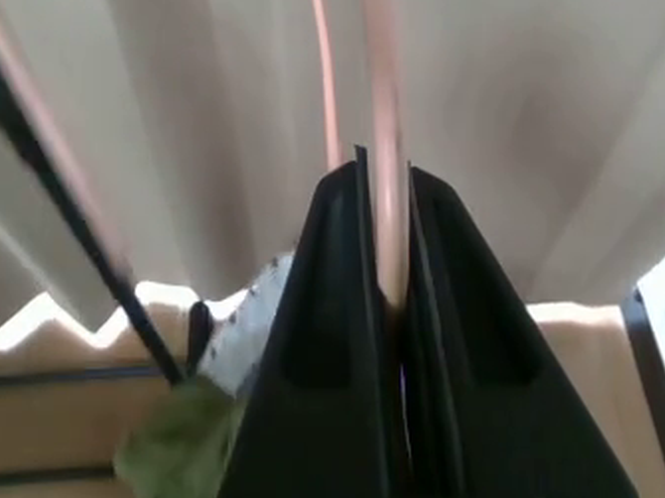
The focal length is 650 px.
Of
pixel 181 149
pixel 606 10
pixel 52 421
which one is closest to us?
pixel 606 10

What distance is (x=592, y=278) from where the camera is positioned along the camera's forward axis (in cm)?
115.2

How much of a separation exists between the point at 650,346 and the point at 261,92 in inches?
33.65

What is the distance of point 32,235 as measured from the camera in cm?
94.2

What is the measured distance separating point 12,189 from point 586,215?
82.3 cm

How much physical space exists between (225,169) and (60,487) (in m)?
0.575

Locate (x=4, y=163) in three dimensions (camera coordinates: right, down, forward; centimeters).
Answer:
(-40.6, -10.6, 79.4)

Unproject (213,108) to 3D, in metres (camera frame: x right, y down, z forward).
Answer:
(-0.139, -0.165, 0.745)

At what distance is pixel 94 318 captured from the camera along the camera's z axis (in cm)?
112.4

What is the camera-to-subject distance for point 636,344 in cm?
118.5

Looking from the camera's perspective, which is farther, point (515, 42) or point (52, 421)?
point (52, 421)

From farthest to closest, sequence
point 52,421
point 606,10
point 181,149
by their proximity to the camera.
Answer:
point 52,421, point 181,149, point 606,10

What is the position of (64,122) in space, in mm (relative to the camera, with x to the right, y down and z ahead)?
(-311, -148, 740)

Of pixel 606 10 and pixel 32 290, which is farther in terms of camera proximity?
pixel 32 290

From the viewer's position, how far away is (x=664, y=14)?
636 millimetres

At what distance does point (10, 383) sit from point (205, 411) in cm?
63.3

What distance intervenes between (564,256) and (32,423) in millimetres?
918

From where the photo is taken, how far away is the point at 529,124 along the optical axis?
79.8 centimetres

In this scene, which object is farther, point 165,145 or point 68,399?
point 68,399

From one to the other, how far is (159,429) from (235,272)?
547mm

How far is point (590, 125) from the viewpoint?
796 mm

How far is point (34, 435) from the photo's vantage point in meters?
1.051

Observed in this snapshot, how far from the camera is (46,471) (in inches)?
40.43
